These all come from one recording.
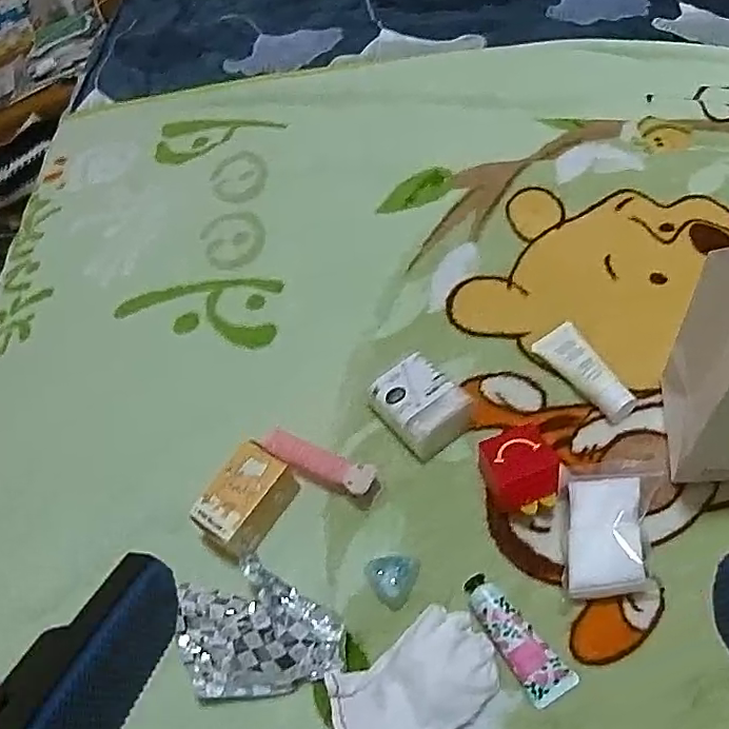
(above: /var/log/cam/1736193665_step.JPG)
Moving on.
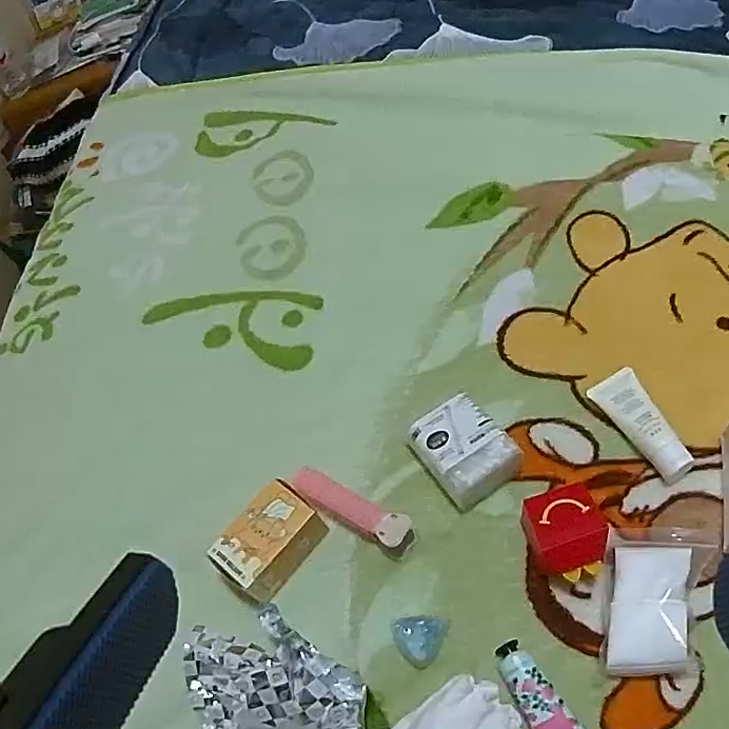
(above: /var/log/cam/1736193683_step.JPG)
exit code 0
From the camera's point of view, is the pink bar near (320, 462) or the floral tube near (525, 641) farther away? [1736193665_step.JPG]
Looks like the pink bar.
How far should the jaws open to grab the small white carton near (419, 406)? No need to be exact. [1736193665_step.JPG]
Just about 3 inches.
